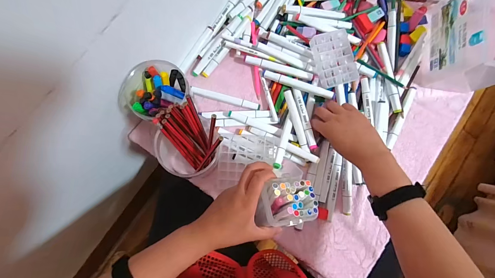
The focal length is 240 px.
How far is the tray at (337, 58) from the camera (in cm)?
49.4
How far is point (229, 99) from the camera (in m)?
0.50
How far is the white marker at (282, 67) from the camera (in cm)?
51.3
